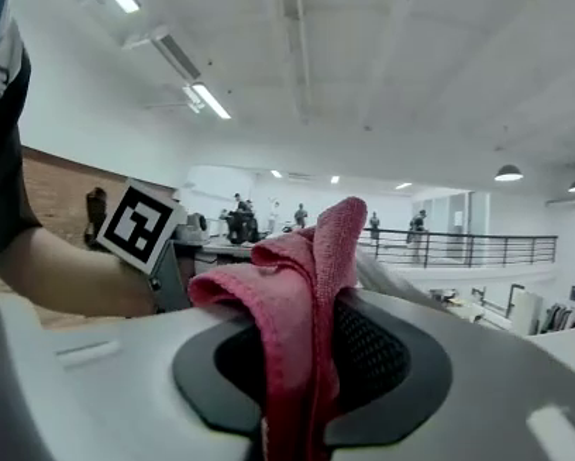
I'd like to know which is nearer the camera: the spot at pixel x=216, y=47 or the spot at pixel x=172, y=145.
The spot at pixel x=216, y=47 is closer to the camera.

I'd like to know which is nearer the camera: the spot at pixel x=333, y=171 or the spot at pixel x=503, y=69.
The spot at pixel x=503, y=69 is closer to the camera.

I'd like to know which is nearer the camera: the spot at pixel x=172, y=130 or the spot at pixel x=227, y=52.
The spot at pixel x=227, y=52 is closer to the camera.

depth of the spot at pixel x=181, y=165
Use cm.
It's about 459 centimetres away.

